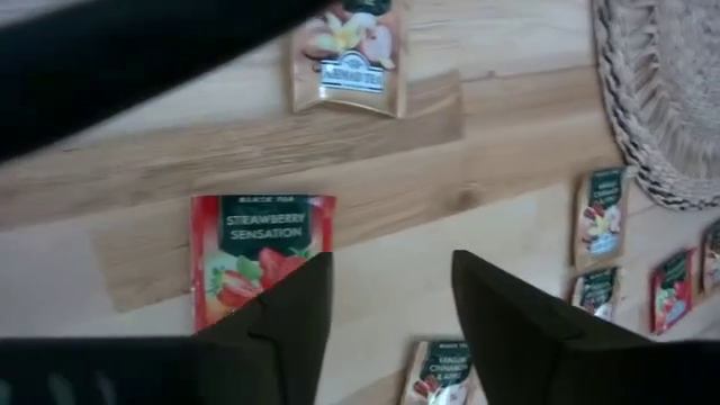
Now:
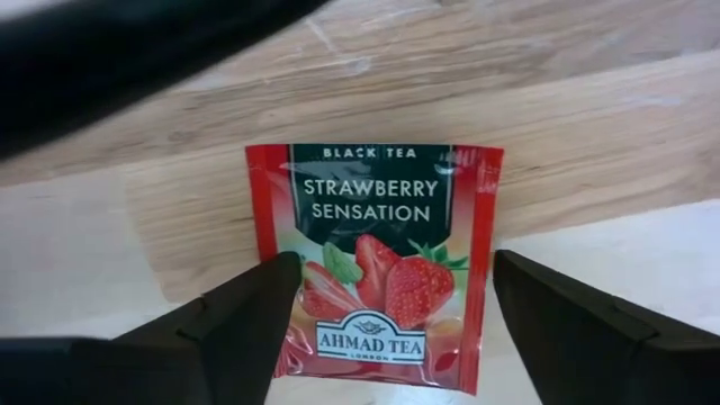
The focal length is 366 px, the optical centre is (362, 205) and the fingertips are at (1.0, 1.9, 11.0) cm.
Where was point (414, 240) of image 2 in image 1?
[293, 247]
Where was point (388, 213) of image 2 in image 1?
[279, 233]
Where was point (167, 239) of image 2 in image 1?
[121, 265]
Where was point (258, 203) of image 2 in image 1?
[194, 233]
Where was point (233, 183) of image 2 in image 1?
[173, 224]
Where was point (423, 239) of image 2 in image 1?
[298, 246]
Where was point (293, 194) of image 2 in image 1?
[219, 226]
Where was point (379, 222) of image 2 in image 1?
[273, 239]
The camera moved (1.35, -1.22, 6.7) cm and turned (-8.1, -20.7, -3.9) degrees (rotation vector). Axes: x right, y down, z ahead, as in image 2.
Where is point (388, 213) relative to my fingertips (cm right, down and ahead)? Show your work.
Same point in image 1: (279, 233)
Lens distortion: small
Corrected for the turn = (279, 233) rotated by (8.1, 20.7, 3.9) degrees = (413, 179)
Shift in y = 179 − 213 = -34 px
Pixels from centre = 179 − 205 = -26 px
Depth = (focal length × move down − pixels from centre × move ahead) ÷ shift = (366 × (-1.22) − (-26) × 6.7) ÷ (-34) = (-446.52 − (-174.2)) ÷ (-34) = -272.32 ÷ (-34) = 8.0 cm
Right of the camera = (x − centre x) × depth ÷ focal length = (388 − 362) × 8.0 ÷ 366 = 0.6 cm
Down from the camera = (y − centre y) × depth ÷ focal length = (213 − 205) × 8.0 ÷ 366 = 0.2 cm
Offset = (right, down, depth) − fingertips = (0.6, 0.2, 8.0) − (1.0, 1.9, 11.0) = (-0.4, -1.7, -3.0) cm
Between the fingers? no
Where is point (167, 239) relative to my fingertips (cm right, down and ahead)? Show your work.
Same point in image 1: (121, 265)
Lens distortion: small
Corrected for the turn = (121, 265) rotated by (8.1, 20.7, 3.9) degrees = (280, 198)
Shift in x = 280 − 167 = 113 px
Pixels from centre = 280 − 362 = -82 px
Depth = (focal length × move right − pixels from centre × move ahead) ÷ shift = (366 × 1.35 − (-82) × 6.7) ÷ 113 = (494.1 − (-549.4)) ÷ 113 = 1043.5 ÷ 113 = 9.2 cm
Right of the camera = (x − centre x) × depth ÷ focal length = (167 − 362) × 9.2 ÷ 366 = -4.9 cm
Down from the camera = (y − centre y) × depth ÷ focal length = (239 − 205) × 9.2 ÷ 366 = 0.9 cm
Offset = (right, down, depth) − fingertips = (-4.9, 0.9, 9.2) − (1.0, 1.9, 11.0) = (-5.9, -1.0, -1.8) cm
Between the fingers? no
